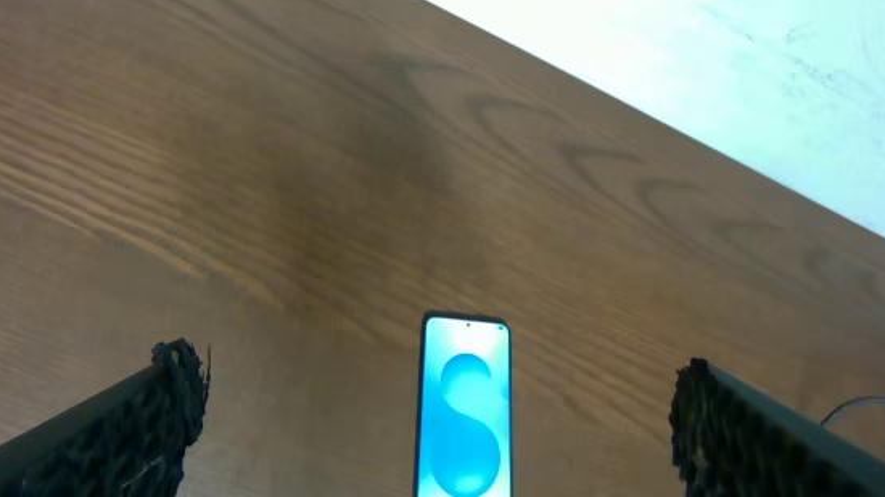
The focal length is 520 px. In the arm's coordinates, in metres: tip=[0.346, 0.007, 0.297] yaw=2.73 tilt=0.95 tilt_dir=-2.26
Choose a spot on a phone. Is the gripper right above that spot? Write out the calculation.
Phone: at (464, 391)
Where the gripper would land: (274, 433)
Gap right in the image ≈ 0.136 m
Gap up in the image ≈ 0.032 m
Image right, in the arm's axes = (cos(yaw), sin(yaw)) = (cos(2.73), sin(2.73)) = (-0.916, 0.400)
Image up, in the arm's axes = (-sin(yaw), cos(yaw)) = (-0.400, -0.916)
Move = gap right × image right + gap up × image up = 0.136 × (-0.916, 0.400) + 0.032 × (-0.400, -0.916) = (-0.137, 0.025) m
Target = tip + move = (0.346, 0.007) + (-0.137, 0.025) = (0.209, 0.032) m
Distance to move = √((-0.137)² + 0.025²) = 0.139 m
Lined up (within 0.02 m)? 0.139 ≥ 0.02, so no
